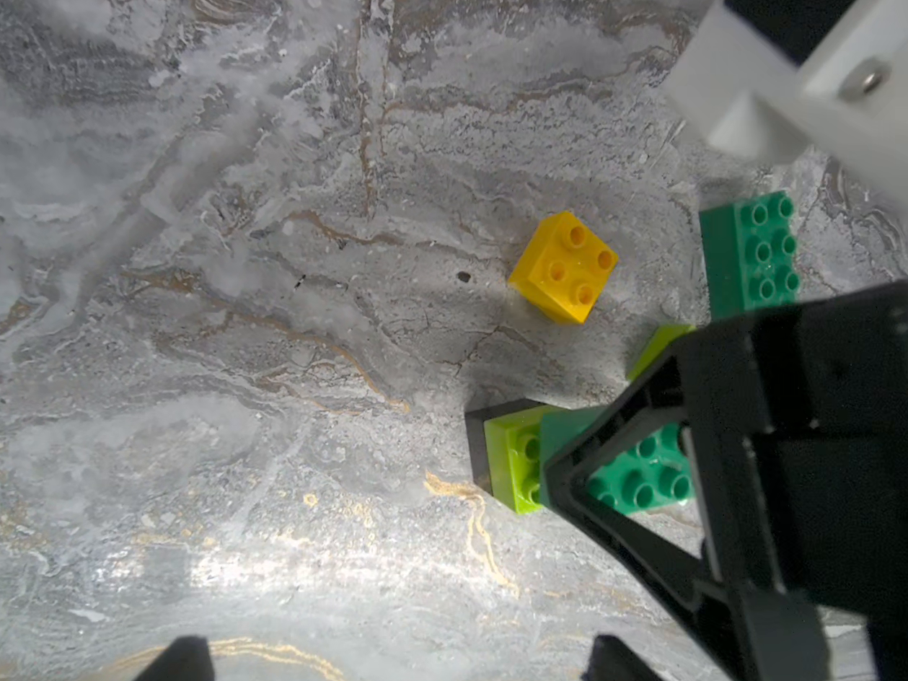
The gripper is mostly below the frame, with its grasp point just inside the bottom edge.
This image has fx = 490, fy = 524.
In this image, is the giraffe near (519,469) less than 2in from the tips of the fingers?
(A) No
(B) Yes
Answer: A
